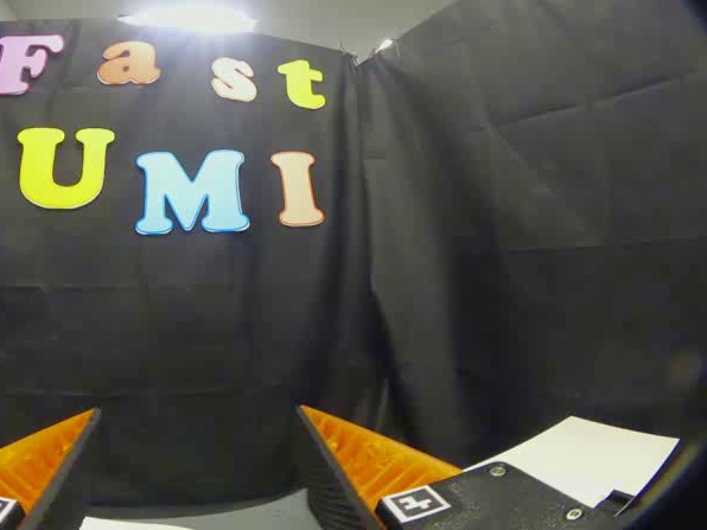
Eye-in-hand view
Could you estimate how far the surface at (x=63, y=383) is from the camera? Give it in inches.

Approx. 33.8 in.

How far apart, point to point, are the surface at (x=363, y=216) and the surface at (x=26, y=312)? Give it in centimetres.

Approx. 122.3 cm.

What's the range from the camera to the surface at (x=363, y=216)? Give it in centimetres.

Approx. 147.5 cm.

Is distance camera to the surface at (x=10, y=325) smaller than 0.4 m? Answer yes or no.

No.

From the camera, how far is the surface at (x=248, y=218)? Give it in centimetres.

Approx. 127.4 cm.

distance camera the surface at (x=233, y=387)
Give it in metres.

Approx. 1.164 m.

